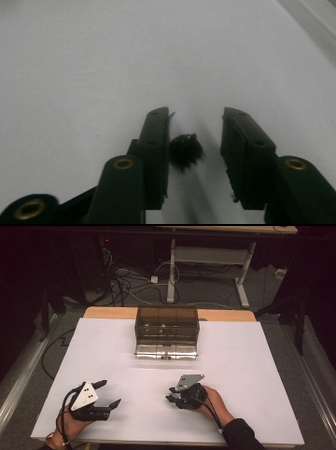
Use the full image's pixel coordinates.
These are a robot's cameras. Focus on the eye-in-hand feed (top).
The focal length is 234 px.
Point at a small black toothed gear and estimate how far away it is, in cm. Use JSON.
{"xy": [185, 151], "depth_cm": 11.1}
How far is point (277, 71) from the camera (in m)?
0.138
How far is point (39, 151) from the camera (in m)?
0.108
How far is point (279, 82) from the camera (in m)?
0.134
